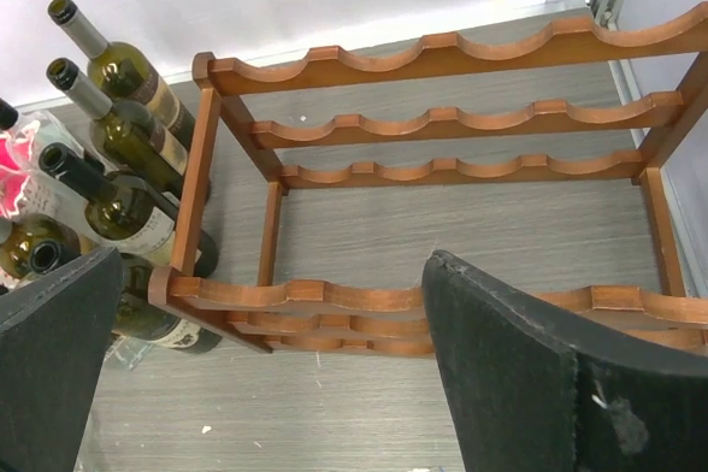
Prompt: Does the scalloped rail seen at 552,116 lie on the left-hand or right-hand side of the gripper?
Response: Right.

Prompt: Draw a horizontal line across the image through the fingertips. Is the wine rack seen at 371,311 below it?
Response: Yes.

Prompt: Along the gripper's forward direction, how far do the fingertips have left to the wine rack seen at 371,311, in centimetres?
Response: 8.8 cm.

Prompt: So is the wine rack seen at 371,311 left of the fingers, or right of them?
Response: Right.

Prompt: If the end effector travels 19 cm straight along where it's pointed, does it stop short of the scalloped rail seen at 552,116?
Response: Yes.

